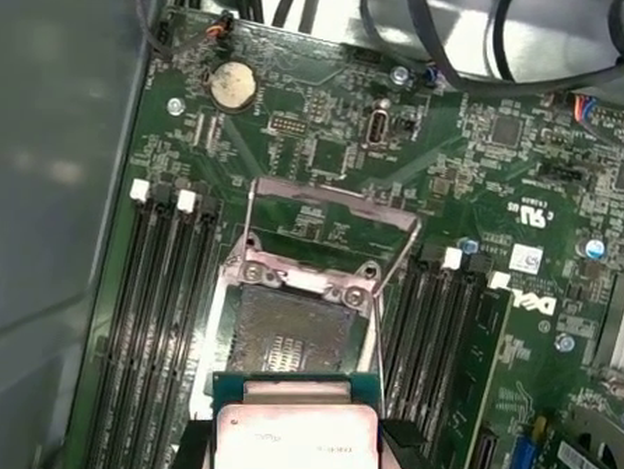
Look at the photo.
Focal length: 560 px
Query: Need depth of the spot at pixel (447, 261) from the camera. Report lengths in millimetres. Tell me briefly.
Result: The depth is 240 mm.
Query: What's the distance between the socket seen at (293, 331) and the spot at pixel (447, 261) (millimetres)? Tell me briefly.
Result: Looks like 74 mm.
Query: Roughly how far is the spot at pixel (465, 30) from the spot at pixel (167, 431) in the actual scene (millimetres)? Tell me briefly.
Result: Straight line: 236 mm.
